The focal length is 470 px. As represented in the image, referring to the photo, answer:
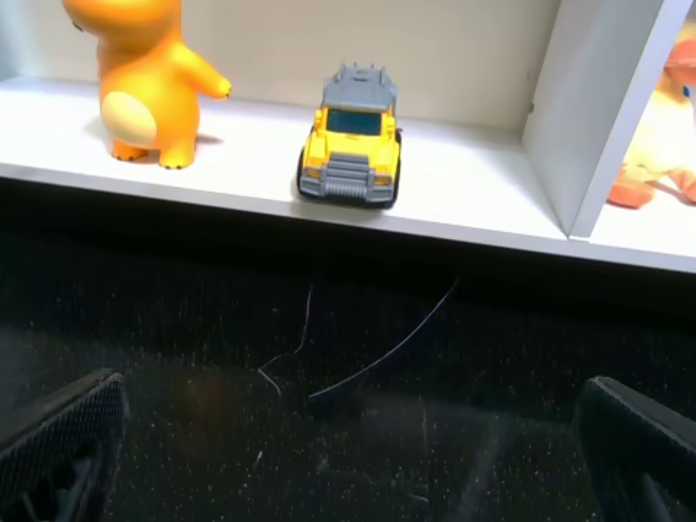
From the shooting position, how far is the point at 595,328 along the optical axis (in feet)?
1.211

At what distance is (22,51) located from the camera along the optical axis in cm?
46.7

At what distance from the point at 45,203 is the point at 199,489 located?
1.160 ft

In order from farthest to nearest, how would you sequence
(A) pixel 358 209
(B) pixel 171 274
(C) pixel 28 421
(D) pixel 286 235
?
(D) pixel 286 235
(B) pixel 171 274
(A) pixel 358 209
(C) pixel 28 421

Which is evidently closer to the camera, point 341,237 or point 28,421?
point 28,421

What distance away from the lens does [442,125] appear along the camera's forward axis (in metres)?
0.445

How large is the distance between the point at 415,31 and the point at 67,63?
0.353 metres

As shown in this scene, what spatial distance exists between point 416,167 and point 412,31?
13.7 cm

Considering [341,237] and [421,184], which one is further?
[341,237]

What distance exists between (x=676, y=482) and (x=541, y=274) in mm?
372

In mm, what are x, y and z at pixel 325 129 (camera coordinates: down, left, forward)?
(-78, 14, 279)

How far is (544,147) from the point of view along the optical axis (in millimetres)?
365

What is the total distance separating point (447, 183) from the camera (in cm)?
34.5

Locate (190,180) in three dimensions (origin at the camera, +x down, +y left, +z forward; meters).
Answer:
(-0.055, 0.107, 0.315)

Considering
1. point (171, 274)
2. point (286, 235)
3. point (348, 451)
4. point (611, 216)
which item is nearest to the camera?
point (348, 451)

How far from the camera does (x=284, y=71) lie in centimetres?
44.4

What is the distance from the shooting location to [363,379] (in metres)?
0.307

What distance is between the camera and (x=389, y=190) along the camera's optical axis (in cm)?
28.1

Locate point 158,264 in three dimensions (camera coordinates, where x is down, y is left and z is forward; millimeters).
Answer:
(3, 159, 387)

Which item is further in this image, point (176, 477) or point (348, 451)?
point (348, 451)

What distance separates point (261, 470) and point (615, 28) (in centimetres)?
31.3

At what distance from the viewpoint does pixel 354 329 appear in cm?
34.5
